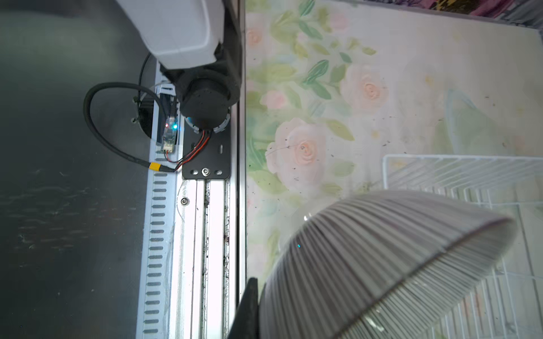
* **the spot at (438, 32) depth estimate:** 40 centimeters
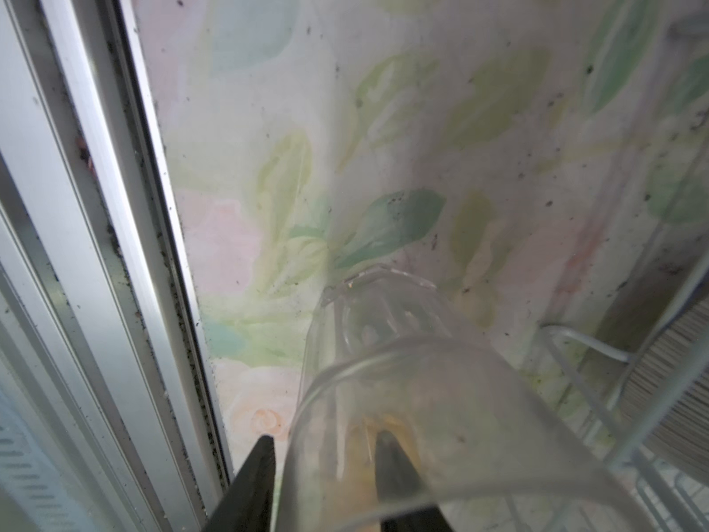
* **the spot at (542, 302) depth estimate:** 15 centimeters
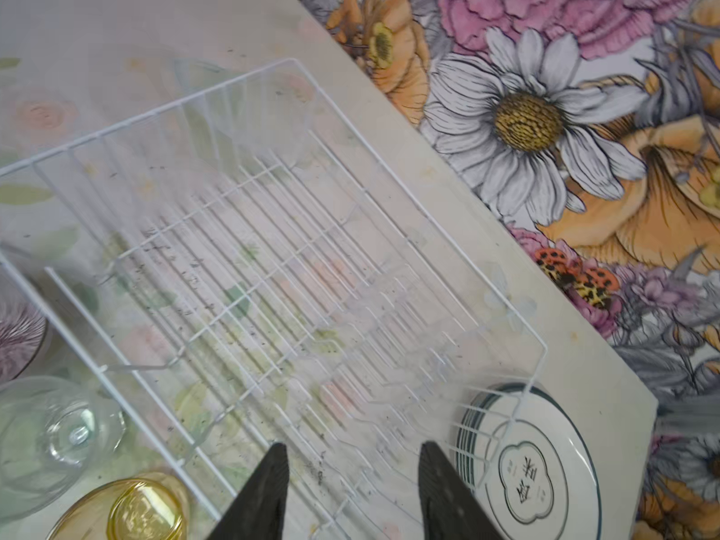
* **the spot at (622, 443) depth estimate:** 49 centimeters
